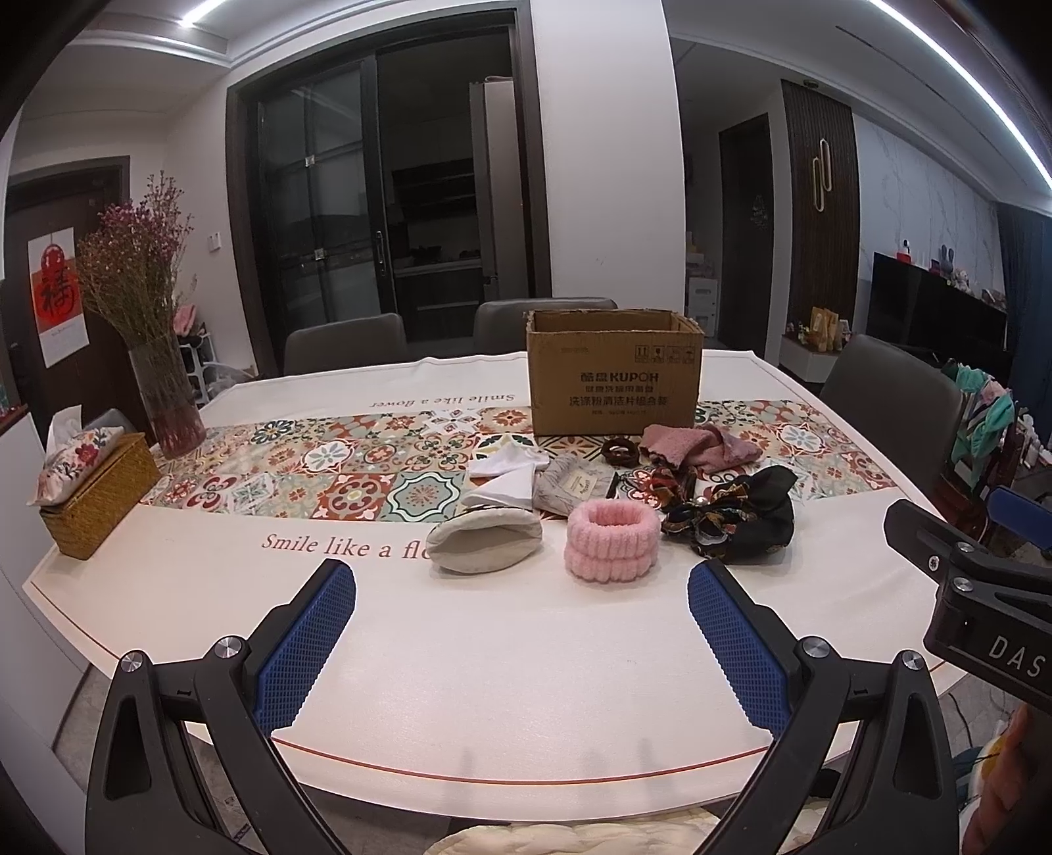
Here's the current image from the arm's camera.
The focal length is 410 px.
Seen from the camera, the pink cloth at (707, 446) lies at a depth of 48.1cm.
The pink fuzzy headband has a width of 7.9cm.
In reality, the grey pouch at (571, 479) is 7.7cm wide.
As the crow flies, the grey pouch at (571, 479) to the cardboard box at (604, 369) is 15.8cm.
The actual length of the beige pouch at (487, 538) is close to 10.7cm.
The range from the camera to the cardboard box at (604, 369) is 51.2cm.
